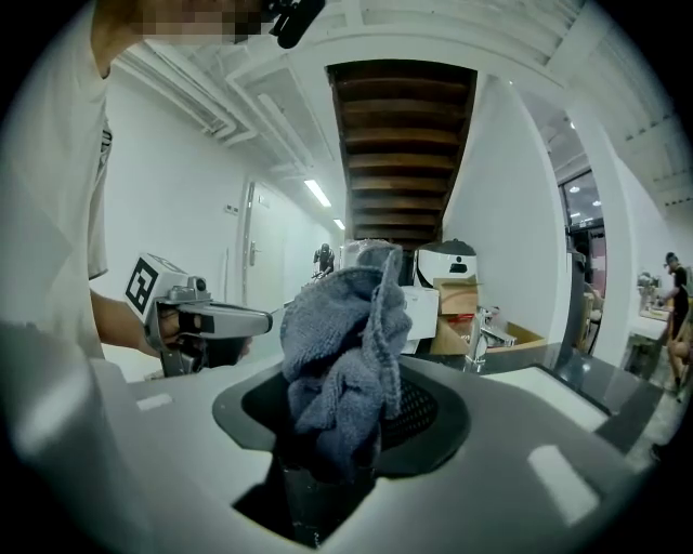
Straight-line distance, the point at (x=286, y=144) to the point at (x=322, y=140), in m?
0.48 m

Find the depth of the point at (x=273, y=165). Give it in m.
2.14 m

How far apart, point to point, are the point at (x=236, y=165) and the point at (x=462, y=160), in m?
2.62 m

